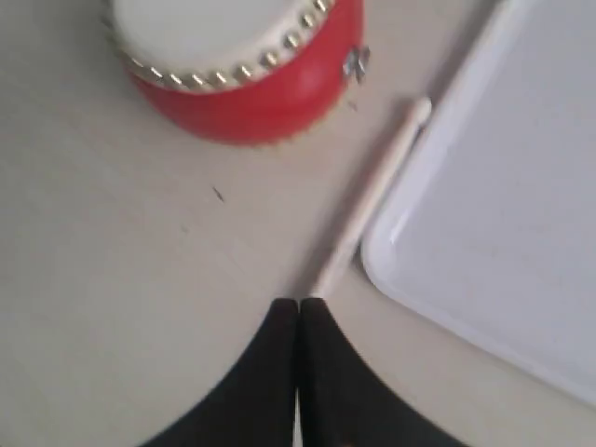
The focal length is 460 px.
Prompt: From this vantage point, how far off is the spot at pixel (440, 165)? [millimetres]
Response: 274

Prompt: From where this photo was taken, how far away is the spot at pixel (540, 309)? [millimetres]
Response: 244

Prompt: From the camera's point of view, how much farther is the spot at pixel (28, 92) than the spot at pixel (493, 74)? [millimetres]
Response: 93

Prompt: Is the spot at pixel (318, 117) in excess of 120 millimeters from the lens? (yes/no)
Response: Yes.

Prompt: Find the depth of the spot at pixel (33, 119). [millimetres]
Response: 365

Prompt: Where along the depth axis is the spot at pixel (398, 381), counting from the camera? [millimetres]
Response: 252

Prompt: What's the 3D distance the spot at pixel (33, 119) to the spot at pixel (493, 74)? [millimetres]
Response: 336

